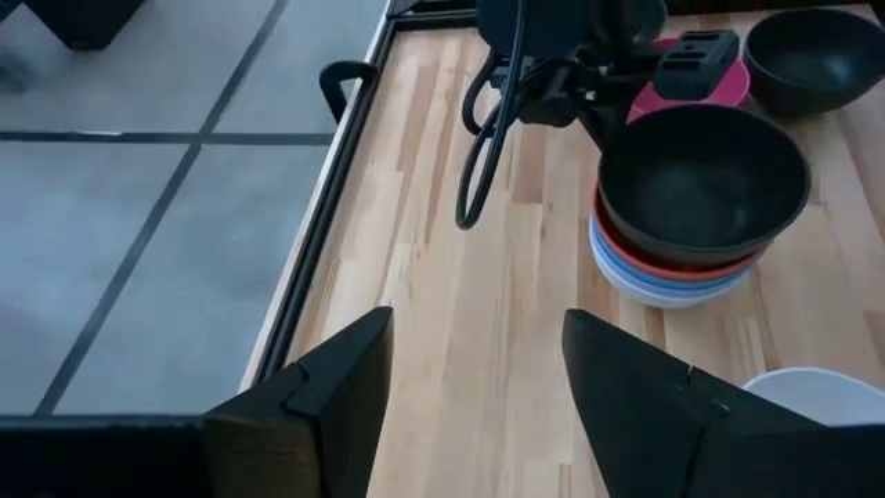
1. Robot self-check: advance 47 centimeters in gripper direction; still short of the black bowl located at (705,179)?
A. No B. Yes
A
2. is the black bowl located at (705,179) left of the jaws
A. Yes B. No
B
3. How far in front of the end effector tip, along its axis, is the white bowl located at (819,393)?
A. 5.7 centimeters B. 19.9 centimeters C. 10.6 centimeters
B
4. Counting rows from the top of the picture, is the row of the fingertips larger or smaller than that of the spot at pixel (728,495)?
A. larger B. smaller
B
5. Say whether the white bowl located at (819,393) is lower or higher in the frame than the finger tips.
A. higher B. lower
B
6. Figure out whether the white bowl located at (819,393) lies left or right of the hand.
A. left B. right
B
